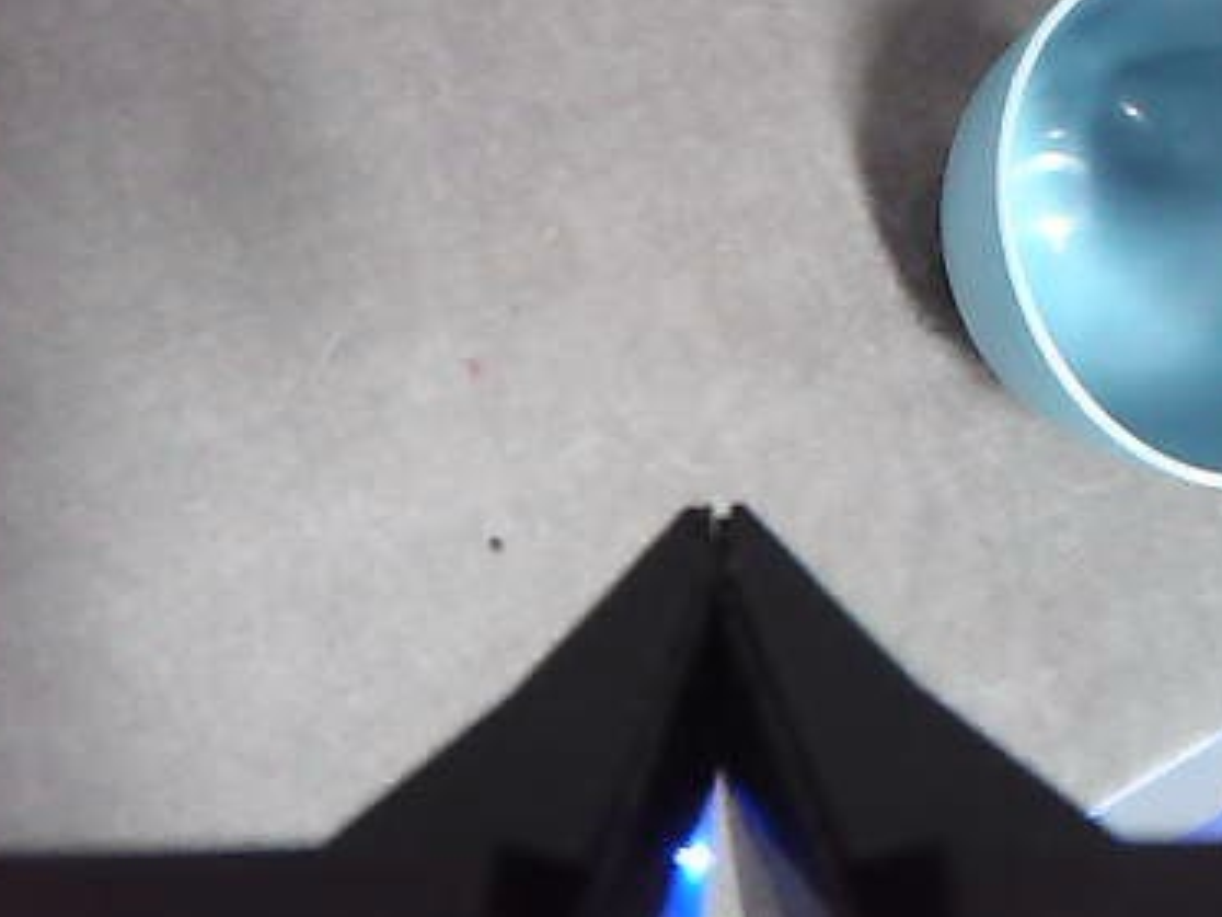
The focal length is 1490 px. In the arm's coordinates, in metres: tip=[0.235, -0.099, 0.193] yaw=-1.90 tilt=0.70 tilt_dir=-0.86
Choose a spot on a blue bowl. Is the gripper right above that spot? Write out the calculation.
Blue bowl: at (1131, 294)
Spot straight below the gripper: (339, 612)
Error right in the image ≈ 0.194 m
Error up in the image ≈ 0.078 m
Image right, in the arm's axes = (cos(yaw), sin(yaw)) = (cos(-1.90), sin(-1.90)) = (-0.323, -0.946)
Image up, in the arm's axes = (-sin(yaw), cos(yaw)) = (0.946, -0.323)
Move = error right * image right + error up * image up = 0.194 * (-0.323, -0.946) + 0.078 * (0.946, -0.323) = (0.011, -0.209) m
New position = tip + move = (0.235, -0.099) + (0.011, -0.209) = (0.246, -0.308) m
Distance to move = sqrt(0.011^2 + (-0.209)^2) = 0.209 m
Lined up (within 0.02 m)? 0.209 >= 0.02, so no
